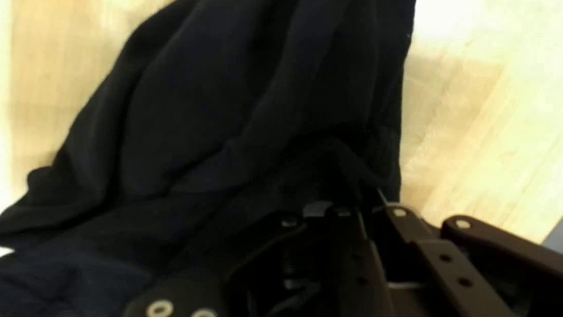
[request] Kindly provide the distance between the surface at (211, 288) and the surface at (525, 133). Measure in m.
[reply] They're about 0.192 m apart.
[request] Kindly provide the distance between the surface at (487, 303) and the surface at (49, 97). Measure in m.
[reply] They're about 0.176 m apart.
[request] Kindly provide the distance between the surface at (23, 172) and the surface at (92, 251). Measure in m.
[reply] They're about 0.071 m apart.
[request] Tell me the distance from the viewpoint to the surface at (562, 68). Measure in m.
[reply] Depth: 0.185 m.
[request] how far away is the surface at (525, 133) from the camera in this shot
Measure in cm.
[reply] Maybe 20.2 cm.
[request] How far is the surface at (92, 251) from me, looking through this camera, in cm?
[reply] Maybe 14.0 cm.
